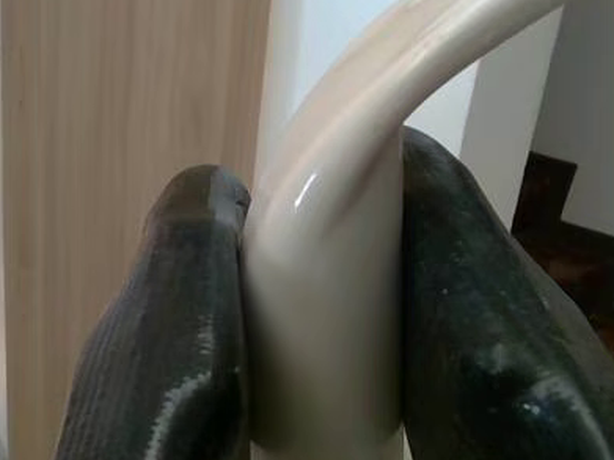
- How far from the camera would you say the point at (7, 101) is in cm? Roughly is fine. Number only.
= 85
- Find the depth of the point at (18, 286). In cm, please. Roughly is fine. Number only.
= 95
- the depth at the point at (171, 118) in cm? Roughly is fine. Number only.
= 100
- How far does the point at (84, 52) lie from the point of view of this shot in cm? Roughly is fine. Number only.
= 88
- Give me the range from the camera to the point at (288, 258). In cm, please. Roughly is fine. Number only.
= 7
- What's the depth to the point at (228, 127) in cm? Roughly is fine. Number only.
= 108
